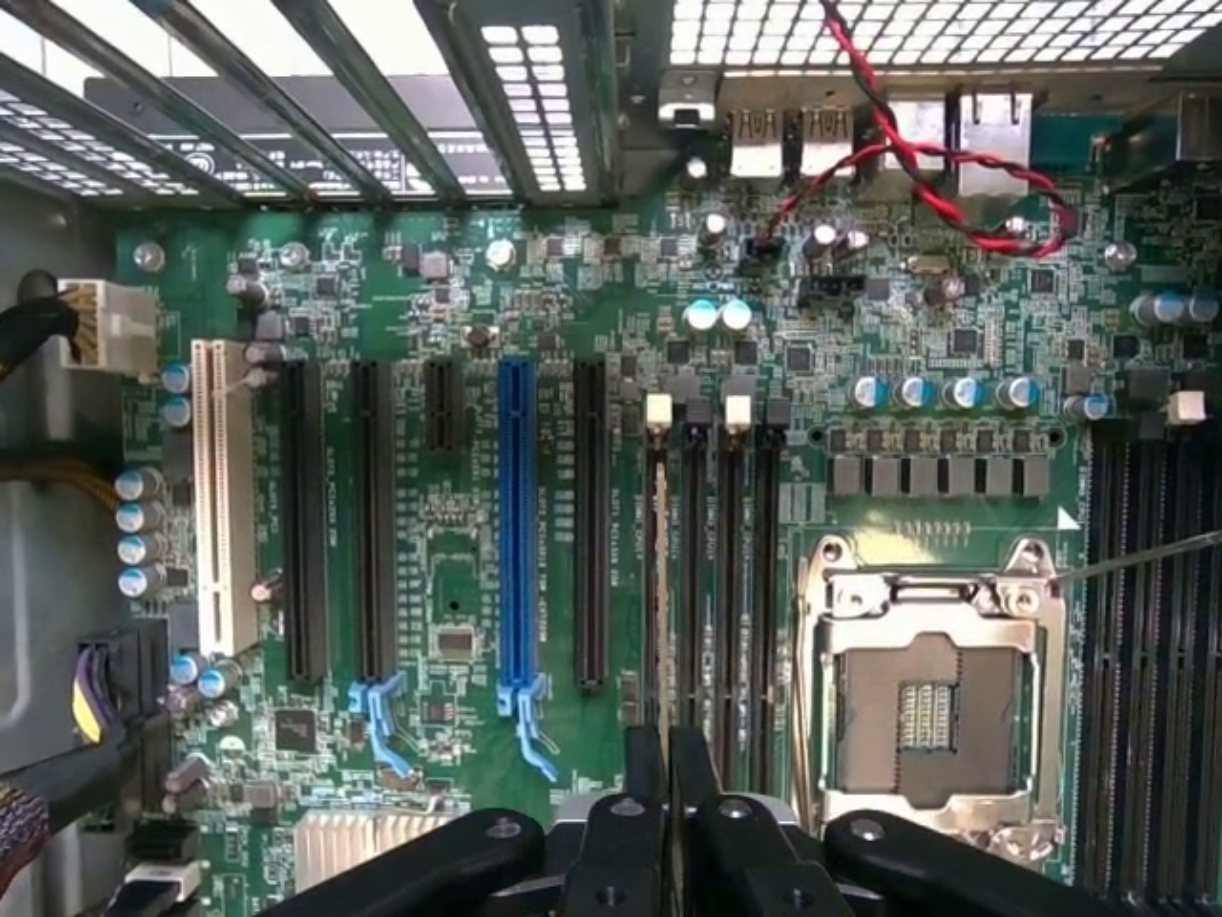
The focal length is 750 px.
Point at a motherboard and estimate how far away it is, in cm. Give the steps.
Location: (503, 488)
Edge pixels: (129, 565), (1093, 523)
Span in the image = √((1093 − 129)² + (565 − 523)²) = 965 px
True span ≈ 27.3 cm
Distance = focal length × true span ÷ span in the image = 750 × 27.3 ÷ 965 = 21.2 cm
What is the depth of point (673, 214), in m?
0.209
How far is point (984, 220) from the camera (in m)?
0.200
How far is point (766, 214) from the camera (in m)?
0.207
